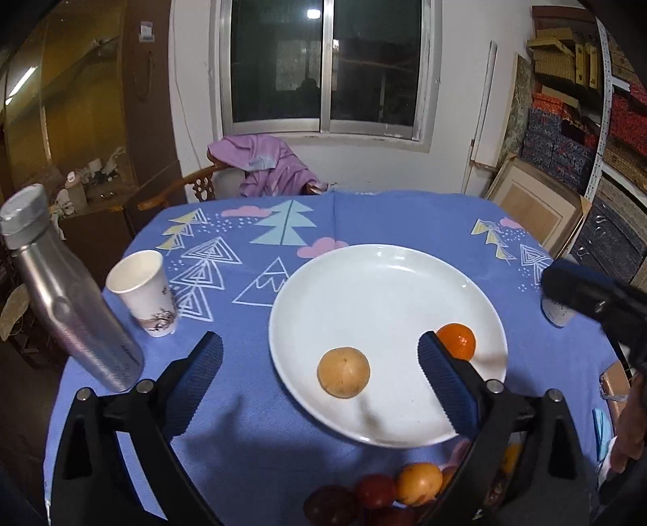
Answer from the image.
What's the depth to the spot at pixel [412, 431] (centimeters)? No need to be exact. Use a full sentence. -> The spot at pixel [412, 431] lies at roughly 16 centimeters from the camera.
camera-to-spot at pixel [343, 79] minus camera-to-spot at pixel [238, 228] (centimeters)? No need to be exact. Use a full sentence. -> The depth of the spot at pixel [343, 79] minus the depth of the spot at pixel [238, 228] comes out to 64 centimeters.
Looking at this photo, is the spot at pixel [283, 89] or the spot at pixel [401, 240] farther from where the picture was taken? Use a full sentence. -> Of the spot at pixel [283, 89] and the spot at pixel [401, 240], the one farther from the camera is the spot at pixel [283, 89].
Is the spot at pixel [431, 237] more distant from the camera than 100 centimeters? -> no
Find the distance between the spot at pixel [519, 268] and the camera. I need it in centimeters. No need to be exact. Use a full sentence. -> The depth of the spot at pixel [519, 268] is 36 centimeters.
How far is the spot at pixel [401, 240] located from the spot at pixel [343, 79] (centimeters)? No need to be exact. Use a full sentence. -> Going straight from the spot at pixel [401, 240] to the spot at pixel [343, 79] covers 116 centimeters.
